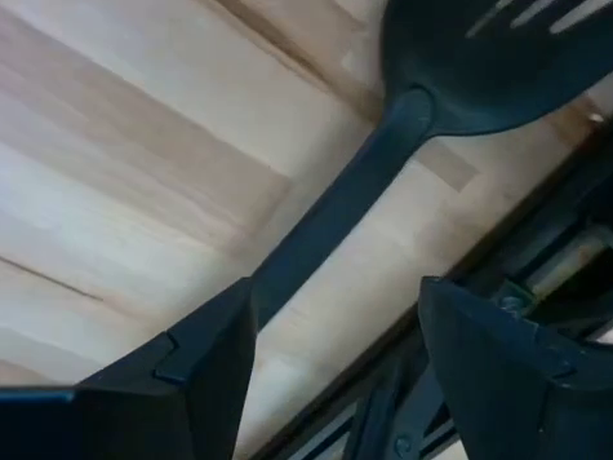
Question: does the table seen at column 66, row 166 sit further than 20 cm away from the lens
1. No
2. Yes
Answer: 1.

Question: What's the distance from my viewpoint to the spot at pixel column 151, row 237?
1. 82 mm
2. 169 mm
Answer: 2.

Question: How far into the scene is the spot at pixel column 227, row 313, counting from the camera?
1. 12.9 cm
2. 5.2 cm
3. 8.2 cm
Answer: 3.

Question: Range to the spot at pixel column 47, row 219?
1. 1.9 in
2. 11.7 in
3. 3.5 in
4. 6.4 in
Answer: 4.

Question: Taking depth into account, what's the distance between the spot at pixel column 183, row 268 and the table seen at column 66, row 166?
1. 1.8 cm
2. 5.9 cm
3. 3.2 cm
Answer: 2.

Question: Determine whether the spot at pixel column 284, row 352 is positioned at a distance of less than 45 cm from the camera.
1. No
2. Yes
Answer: 2.

